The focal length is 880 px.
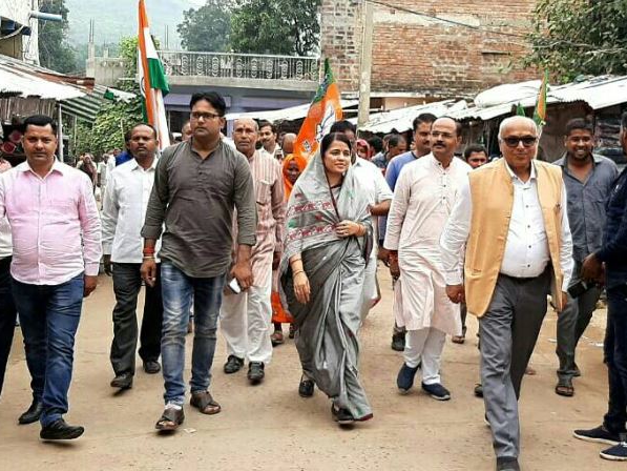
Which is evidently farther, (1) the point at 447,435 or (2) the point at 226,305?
(2) the point at 226,305

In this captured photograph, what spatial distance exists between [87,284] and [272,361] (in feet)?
7.30

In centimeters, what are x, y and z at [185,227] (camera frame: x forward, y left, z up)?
(537, 77, 5)

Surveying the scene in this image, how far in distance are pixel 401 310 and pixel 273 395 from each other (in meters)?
1.12

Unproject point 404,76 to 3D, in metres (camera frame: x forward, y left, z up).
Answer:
(25.58, -2.66, 4.63)

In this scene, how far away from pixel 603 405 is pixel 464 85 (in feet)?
67.8

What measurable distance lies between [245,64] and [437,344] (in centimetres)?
2337

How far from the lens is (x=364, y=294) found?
19.3ft

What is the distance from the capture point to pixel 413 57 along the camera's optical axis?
25.6m

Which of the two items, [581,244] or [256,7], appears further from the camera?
[256,7]

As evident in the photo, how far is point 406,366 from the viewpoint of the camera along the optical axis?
20.2ft

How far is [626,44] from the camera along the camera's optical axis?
15.2 m

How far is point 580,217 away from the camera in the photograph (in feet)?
20.7

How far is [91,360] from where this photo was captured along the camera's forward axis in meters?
7.22

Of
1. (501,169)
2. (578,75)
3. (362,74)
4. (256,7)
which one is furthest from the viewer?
(256,7)

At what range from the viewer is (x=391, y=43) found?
2553cm

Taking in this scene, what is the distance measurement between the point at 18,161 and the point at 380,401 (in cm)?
760

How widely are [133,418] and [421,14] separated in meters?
21.5

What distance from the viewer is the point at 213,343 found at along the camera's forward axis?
554 cm

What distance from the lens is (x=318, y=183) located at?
5.55 metres

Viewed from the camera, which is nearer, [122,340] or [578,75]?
[122,340]

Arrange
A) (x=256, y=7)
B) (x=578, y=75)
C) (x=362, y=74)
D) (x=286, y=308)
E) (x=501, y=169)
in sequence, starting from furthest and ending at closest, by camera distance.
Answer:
(x=256, y=7) > (x=362, y=74) > (x=578, y=75) > (x=286, y=308) > (x=501, y=169)

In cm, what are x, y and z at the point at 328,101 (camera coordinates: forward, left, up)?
(802, -13, 122)
